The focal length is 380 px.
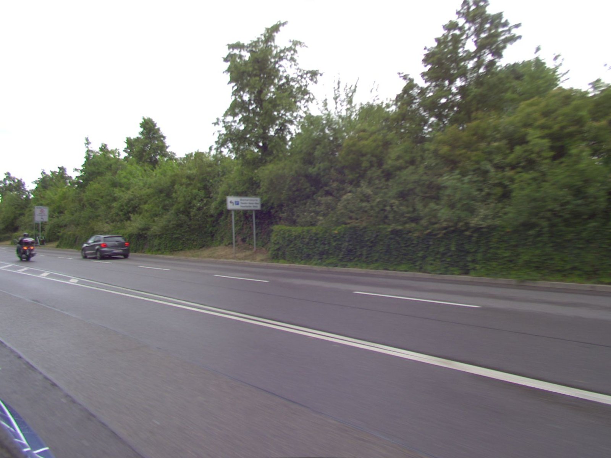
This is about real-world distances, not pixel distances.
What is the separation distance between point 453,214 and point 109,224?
28092mm

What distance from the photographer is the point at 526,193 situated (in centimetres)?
958

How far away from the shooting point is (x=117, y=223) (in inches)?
1205

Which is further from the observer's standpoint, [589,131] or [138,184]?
[138,184]

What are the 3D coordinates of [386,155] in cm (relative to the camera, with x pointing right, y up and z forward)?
(347, 306, 1623)

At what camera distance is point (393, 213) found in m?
13.5

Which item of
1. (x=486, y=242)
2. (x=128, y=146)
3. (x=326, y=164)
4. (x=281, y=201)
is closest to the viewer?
(x=486, y=242)

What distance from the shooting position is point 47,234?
43106 millimetres

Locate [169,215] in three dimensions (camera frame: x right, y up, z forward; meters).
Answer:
(-8.83, 0.83, 24.87)

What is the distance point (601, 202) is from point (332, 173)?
9341 mm

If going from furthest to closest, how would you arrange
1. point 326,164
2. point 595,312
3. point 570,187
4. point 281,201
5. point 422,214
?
point 281,201
point 326,164
point 422,214
point 570,187
point 595,312

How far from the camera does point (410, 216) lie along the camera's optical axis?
12.6 meters

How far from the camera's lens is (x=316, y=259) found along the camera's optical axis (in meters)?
14.9

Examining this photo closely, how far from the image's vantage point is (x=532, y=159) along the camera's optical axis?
39.2 feet

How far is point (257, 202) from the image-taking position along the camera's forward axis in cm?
1973

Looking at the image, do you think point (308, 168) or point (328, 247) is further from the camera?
point (308, 168)

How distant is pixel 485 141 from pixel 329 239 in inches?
255

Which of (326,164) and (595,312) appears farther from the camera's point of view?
(326,164)

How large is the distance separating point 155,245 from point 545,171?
2131 cm

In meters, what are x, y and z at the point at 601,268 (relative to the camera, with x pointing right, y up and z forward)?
(7.00, -0.91, 8.89)

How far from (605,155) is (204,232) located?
19790 millimetres

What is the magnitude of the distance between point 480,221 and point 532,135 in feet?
8.37

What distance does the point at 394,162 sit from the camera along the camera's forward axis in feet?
48.1
